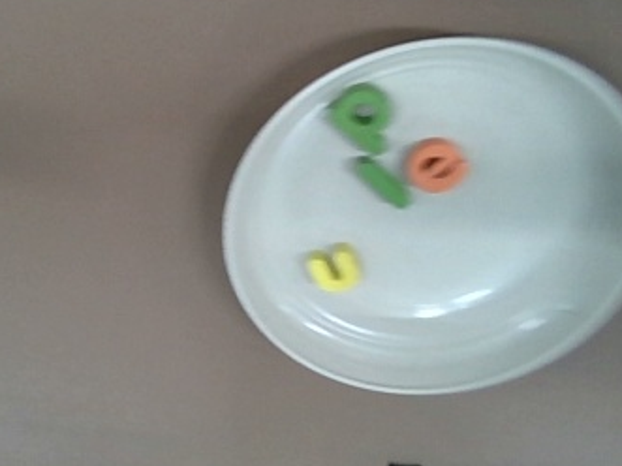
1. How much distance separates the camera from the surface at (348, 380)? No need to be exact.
Its depth is about 0.40 m.
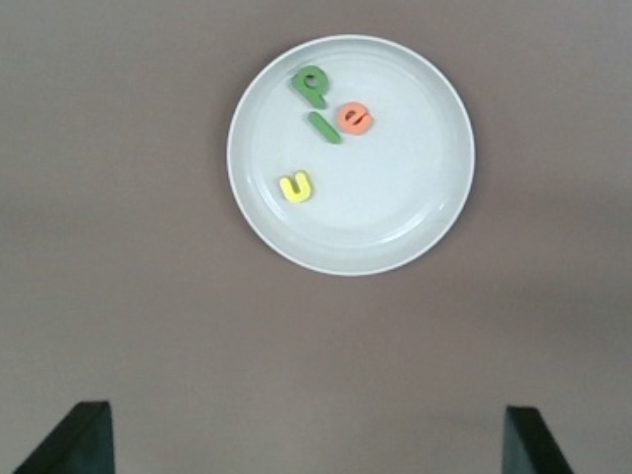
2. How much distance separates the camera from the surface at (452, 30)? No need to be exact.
Its depth is about 0.51 m.
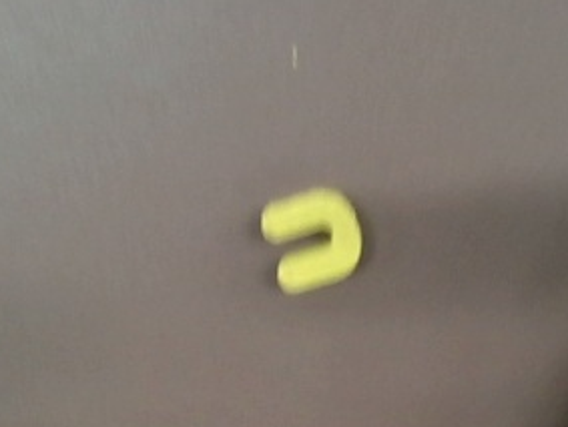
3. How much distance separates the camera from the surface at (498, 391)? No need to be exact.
Its depth is about 0.21 m.
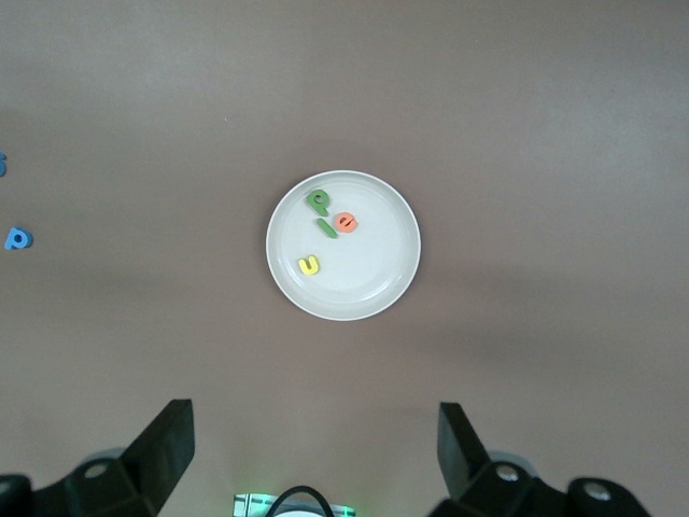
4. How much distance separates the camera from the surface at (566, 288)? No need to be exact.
Its depth is about 0.57 m.
